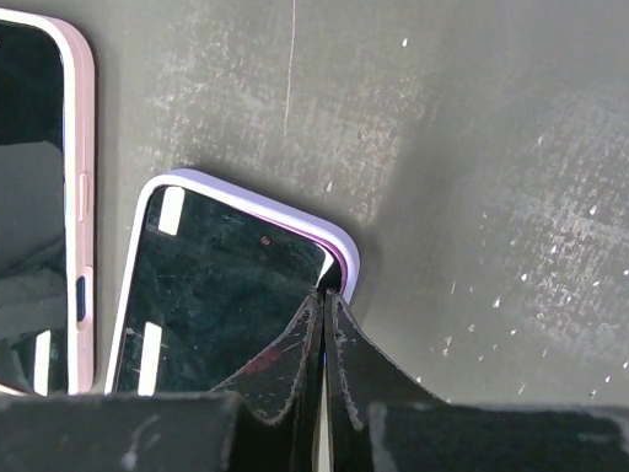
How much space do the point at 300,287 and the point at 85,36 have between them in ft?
0.36

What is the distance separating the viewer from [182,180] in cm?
15.5

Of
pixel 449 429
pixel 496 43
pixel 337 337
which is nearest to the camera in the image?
pixel 449 429

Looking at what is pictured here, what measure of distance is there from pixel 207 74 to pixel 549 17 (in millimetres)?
102

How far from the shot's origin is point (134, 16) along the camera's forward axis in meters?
0.16

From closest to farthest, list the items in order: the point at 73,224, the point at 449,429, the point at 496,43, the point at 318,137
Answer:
1. the point at 449,429
2. the point at 496,43
3. the point at 318,137
4. the point at 73,224

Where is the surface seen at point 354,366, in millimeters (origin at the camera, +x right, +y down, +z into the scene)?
(7, 24, 89)

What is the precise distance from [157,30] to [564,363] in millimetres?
167

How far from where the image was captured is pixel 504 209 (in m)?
0.14

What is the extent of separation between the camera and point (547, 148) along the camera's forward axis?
132 mm

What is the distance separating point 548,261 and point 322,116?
0.08 meters

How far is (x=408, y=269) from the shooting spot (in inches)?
6.05

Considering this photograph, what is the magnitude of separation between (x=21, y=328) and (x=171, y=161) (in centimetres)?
9.6

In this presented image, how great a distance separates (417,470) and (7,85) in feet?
0.61

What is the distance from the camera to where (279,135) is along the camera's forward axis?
6.07 inches

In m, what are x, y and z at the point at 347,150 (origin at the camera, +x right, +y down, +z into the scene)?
(0.010, -0.026, 0.149)

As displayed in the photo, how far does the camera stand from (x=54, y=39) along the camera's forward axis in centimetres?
15.4

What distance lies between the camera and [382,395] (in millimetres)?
76

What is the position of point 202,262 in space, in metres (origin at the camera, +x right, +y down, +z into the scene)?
(-0.037, 0.009, 0.161)

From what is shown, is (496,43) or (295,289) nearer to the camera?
(496,43)

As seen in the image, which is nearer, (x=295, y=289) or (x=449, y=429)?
(x=449, y=429)

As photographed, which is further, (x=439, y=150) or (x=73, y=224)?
(x=73, y=224)

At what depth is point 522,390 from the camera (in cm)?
15.3
